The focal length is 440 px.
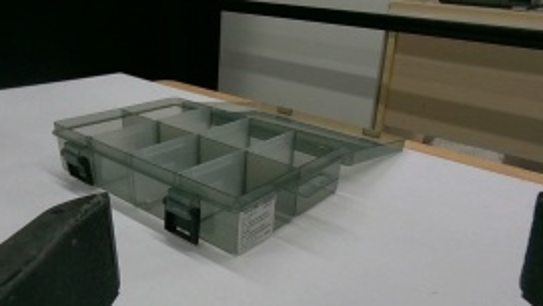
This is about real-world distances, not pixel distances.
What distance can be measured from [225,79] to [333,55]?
49.7 centimetres

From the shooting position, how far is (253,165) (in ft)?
1.025

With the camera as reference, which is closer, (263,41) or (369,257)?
(369,257)

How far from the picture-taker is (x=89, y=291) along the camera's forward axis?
71 mm

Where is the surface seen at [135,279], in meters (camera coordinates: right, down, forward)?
(-0.074, 0.068, 0.233)

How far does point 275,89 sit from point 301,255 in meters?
1.477

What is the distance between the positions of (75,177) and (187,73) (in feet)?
4.232

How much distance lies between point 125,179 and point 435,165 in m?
0.287

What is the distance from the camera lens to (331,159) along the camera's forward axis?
12.55 inches

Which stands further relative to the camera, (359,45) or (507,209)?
(359,45)

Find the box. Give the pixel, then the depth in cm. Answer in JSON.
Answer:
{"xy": [199, 169], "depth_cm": 28.1}

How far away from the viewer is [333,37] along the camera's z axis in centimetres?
151.7

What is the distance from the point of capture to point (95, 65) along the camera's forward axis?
1.184 m

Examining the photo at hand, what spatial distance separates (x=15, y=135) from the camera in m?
0.432

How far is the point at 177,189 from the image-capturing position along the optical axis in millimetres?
266

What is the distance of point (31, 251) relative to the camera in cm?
6.1

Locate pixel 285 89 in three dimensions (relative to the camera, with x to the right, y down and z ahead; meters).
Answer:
(0.055, -0.242, 1.683)

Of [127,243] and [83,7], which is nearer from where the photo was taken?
[127,243]
